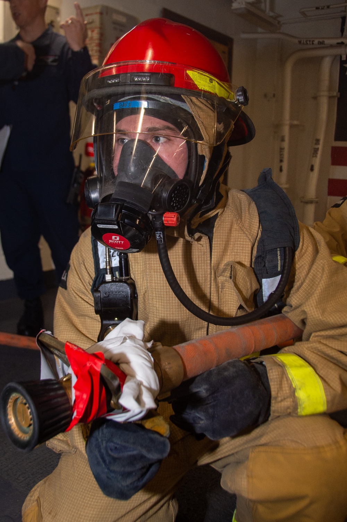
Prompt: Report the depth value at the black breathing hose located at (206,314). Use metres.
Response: ~0.865 m

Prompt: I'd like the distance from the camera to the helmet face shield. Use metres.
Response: ~0.930 m

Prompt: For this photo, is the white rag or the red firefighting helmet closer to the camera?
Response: the white rag

